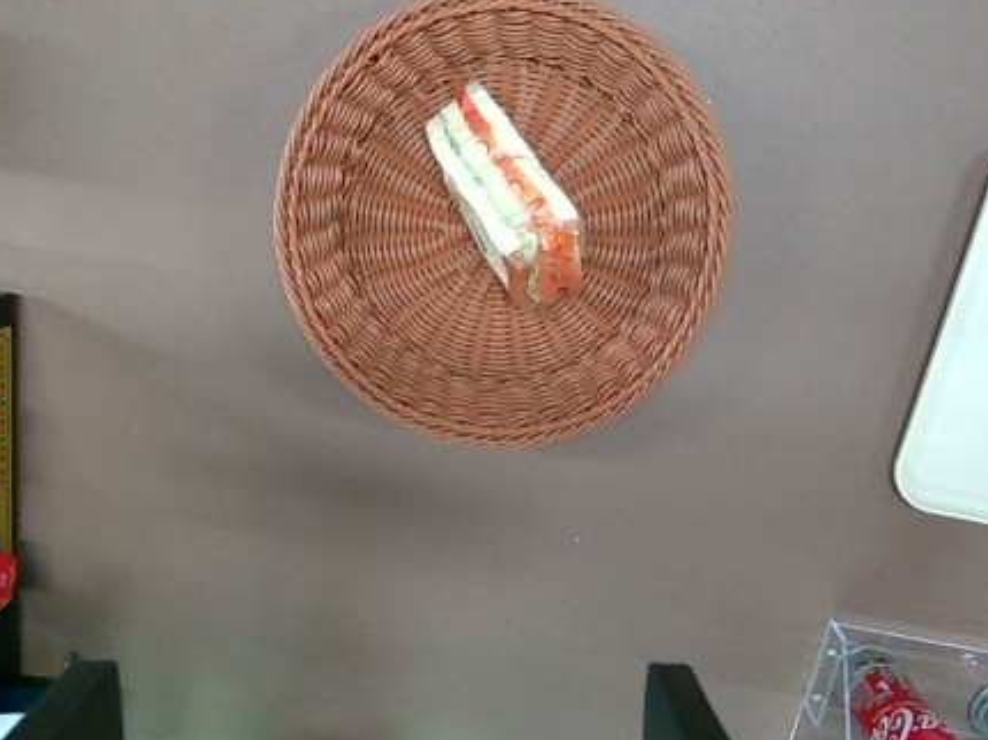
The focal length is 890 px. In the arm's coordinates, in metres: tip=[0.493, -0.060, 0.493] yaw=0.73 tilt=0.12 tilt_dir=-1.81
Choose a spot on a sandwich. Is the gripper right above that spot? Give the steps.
Sandwich: pixel (504, 194)
Going straight down, the gripper lands at: (500, 309)
Offset right in the picture ≈ 0.005 m
Offset up in the picture ≈ 0.081 m
Picture right, in the arm's axes = (cos(yaw), sin(yaw)) = (cos(0.73), sin(0.73)) = (0.745, 0.667)
Picture up, in the arm's axes = (-sin(yaw), cos(yaw)) = (-0.667, 0.745)
Move = offset right · picture right + offset up · picture up = 0.005 · (0.745, 0.667) + 0.081 · (-0.667, 0.745) = (-0.050, 0.064) m
Goal = tip + move = (0.493, -0.060) + (-0.050, 0.064) = (0.443, 0.004) m
Distance to move = √((-0.050)² + 0.064²) = 0.081 m
Lined up (within 0.02 m)? 0.081 ≥ 0.02, so no
